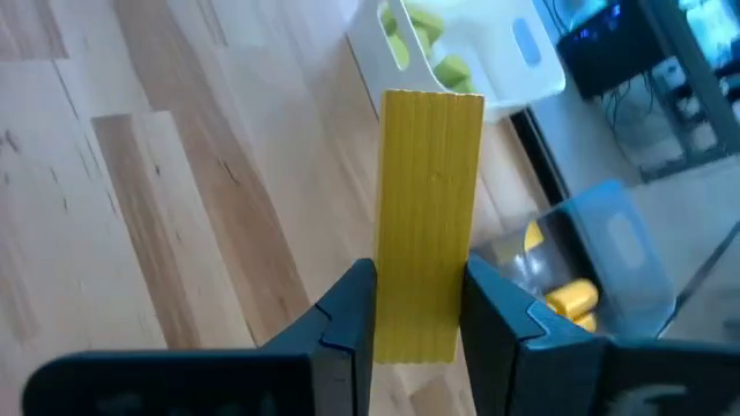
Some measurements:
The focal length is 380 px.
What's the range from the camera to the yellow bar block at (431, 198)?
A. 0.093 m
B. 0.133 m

A.

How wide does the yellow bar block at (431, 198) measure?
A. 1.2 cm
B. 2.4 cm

B.

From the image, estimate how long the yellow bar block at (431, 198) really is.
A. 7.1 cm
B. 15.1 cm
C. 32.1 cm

A.

